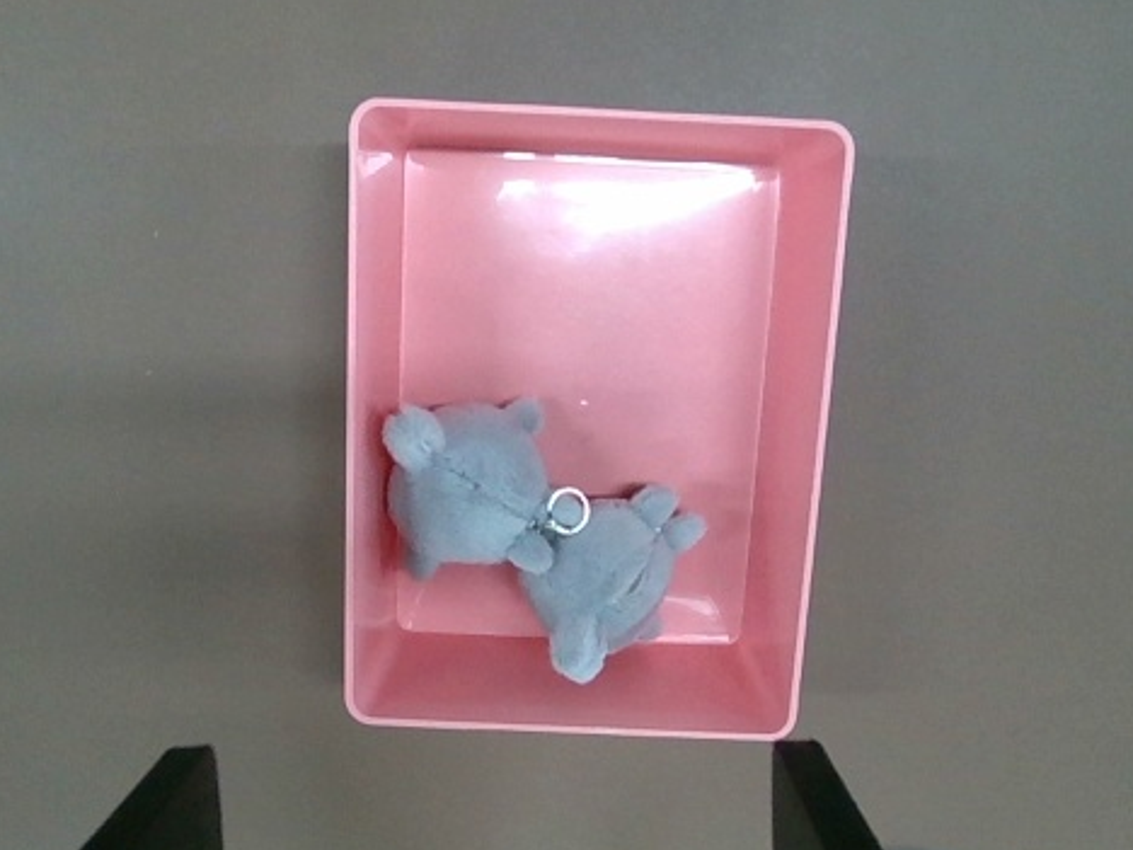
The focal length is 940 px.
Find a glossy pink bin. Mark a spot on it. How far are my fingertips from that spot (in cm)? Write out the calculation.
Where the fingertips would meet: pixel (496, 759), depth ≈ 16.4 cm
Glossy pink bin: pixel (625, 267), depth ≈ 55.1 cm
Forward = object depth - fingertip depth = 55.1 - 16.4 = 38.7 cm
Right of the fingertips ≈ 5.1 cm
Down from the fingertips ≈ -14.8 cm
Total distance = √(forward² + right² + down²) = √(38.7² + 5.1² + (-14.8)²) = 41.7 cm
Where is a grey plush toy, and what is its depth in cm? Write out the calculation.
Location: (596, 596)
Opposite edges: (550, 641), (675, 516)
Size in the image = √((675 - 550)² + (641 - 516)²) = 177 px
Real size ≈ 10.3 cm
Depth = focal length × real size / size in the image = 940 × 10.3 / 177 = 54.7 cm
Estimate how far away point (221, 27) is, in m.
0.527
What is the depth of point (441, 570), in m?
0.586
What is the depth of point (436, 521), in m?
0.509
